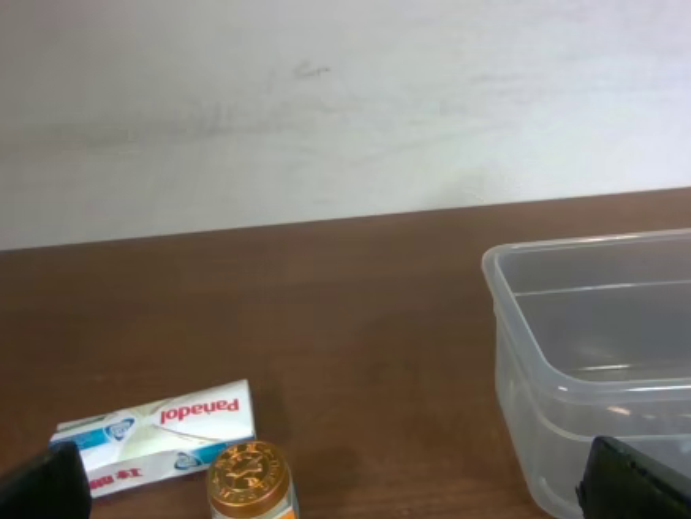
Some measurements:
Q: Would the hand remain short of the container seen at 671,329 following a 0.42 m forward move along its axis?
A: Nope
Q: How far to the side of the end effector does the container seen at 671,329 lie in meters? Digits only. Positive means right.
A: 0.211
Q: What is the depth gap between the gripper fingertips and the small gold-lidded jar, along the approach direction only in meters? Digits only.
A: 0.097
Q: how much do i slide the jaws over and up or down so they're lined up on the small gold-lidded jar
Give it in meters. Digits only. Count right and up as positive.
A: -0.040, -0.117
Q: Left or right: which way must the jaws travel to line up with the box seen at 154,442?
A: left
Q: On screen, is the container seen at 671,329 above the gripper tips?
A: Yep
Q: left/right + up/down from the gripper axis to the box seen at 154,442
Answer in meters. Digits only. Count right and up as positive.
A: -0.108, -0.140
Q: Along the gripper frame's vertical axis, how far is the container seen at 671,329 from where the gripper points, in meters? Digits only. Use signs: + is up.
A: -0.096
